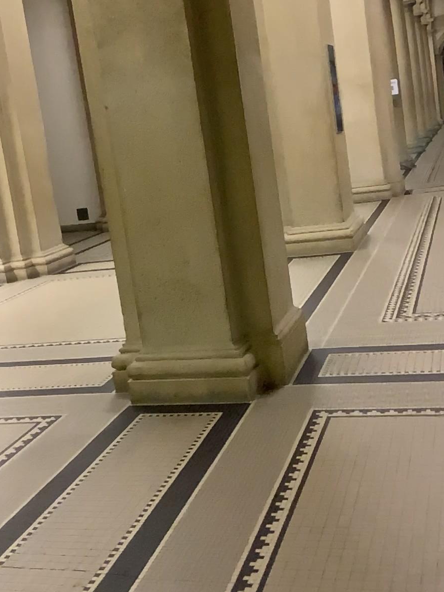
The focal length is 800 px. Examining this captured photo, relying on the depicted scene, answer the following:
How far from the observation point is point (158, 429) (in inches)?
157

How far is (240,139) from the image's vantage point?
425cm

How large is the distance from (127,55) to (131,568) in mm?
2525

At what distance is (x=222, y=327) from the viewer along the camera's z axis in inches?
169

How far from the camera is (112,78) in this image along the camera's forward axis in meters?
4.14

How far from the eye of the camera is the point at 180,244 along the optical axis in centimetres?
425

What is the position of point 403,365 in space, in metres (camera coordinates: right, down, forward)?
(0.97, 0.36, 4.37)

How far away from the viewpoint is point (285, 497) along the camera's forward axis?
10.2ft

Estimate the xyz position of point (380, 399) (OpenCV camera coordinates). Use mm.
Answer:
(760, 491, 3945)

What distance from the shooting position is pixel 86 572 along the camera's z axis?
2792 millimetres

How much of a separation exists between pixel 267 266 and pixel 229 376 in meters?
0.63

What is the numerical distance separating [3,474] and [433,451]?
1879mm

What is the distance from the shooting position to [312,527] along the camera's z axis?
2868 mm

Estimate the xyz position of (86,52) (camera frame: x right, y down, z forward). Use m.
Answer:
(-0.73, -1.31, 4.17)

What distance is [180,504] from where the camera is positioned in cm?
317
